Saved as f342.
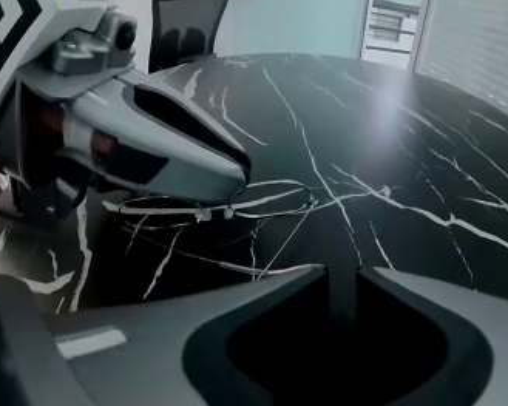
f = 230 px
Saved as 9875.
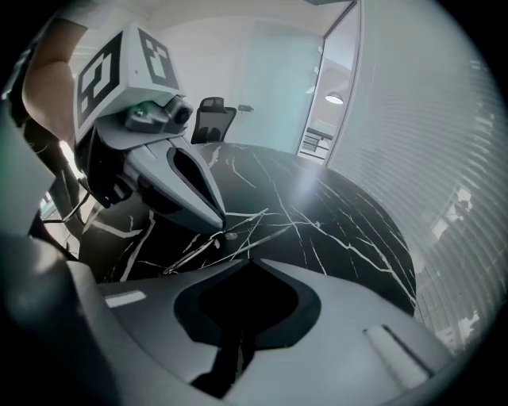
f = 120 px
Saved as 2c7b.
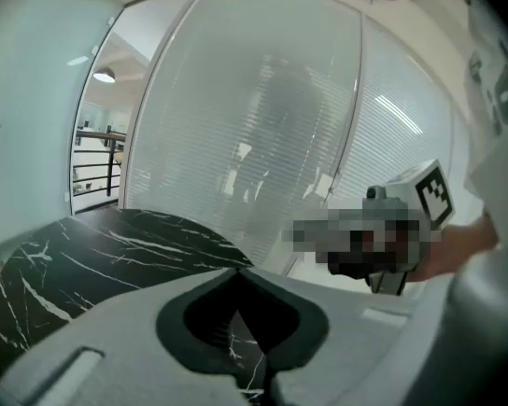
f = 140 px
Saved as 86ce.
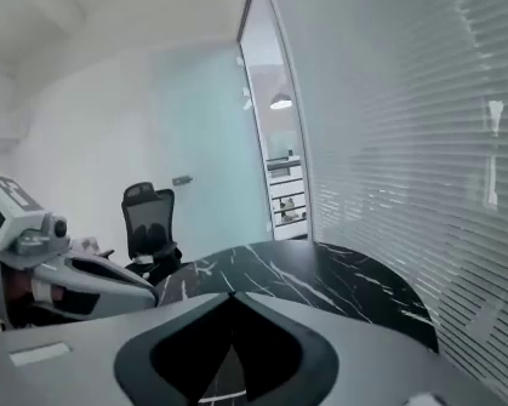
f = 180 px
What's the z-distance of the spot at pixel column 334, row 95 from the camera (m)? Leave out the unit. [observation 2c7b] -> 0.553
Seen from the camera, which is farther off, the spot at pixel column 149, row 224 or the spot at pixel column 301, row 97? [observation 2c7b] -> spot at pixel column 301, row 97
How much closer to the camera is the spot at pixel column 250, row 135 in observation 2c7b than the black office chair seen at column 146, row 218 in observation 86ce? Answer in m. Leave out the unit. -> 0.740
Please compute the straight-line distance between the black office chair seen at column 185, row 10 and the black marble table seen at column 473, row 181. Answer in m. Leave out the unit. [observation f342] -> 1.520
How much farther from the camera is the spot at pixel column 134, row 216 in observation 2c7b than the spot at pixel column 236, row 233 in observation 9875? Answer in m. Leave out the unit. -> 0.329
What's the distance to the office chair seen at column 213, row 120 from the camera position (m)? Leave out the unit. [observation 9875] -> 1.157
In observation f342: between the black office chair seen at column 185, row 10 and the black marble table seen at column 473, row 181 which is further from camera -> black office chair
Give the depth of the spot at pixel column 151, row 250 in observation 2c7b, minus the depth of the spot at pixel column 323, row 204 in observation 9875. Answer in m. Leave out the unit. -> 0.136
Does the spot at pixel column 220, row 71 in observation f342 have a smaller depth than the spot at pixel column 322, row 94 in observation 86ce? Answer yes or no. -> Yes
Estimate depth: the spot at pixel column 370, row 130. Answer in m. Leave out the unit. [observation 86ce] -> 0.511
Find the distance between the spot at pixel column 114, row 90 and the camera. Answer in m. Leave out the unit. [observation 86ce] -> 1.337
